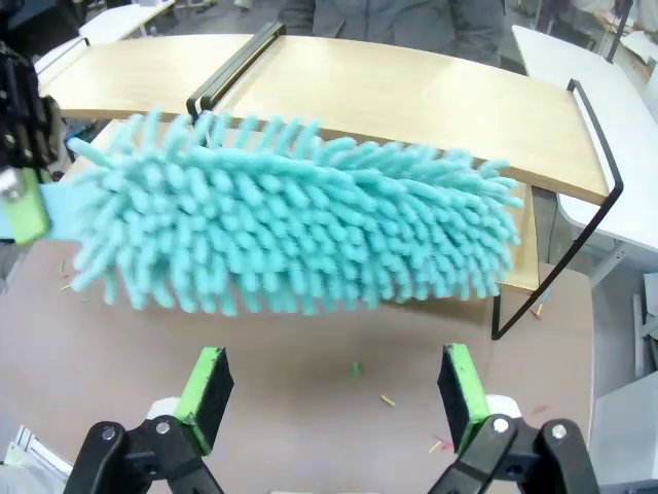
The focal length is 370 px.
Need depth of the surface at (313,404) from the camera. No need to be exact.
About 51 centimeters.
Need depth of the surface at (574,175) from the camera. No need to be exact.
About 29 centimeters.
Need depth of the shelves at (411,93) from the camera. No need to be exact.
About 35 centimeters.
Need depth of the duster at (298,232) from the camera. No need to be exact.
About 17 centimeters.
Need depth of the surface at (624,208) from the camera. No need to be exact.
About 72 centimeters.
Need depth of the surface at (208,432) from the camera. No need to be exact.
About 10 centimeters.
